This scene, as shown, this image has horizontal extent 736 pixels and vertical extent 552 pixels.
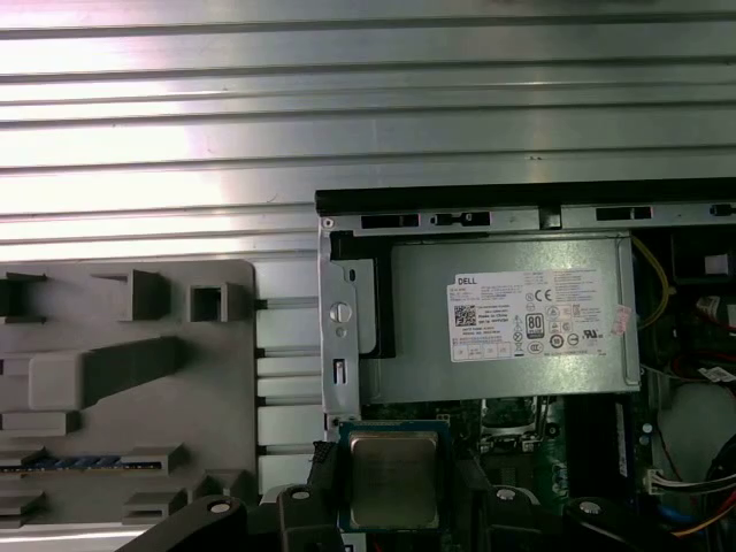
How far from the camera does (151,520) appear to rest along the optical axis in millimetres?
337

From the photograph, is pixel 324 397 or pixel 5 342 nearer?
pixel 324 397

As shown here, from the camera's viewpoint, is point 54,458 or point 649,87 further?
point 649,87

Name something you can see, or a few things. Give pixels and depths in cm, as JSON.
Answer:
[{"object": "cpu", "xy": [391, 480], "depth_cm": 14.8}]

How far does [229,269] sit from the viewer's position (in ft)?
1.225

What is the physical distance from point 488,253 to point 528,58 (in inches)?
10.25

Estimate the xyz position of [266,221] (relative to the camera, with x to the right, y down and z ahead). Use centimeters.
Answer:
(-8.6, -5.1, 38.2)

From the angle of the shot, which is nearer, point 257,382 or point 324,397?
point 324,397

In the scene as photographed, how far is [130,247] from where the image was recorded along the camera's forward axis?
1.243 ft

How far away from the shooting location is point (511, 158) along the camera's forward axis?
38.8cm

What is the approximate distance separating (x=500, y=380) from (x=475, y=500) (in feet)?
0.380

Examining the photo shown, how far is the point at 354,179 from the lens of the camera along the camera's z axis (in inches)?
15.14

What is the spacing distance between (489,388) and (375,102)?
270mm

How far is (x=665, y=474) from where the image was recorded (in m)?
0.366

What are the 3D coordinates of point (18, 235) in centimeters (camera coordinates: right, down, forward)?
(-29.4, -3.9, 37.8)

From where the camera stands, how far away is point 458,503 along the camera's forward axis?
125 mm

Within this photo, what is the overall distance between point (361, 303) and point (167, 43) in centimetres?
32.8

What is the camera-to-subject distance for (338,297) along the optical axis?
20.8cm
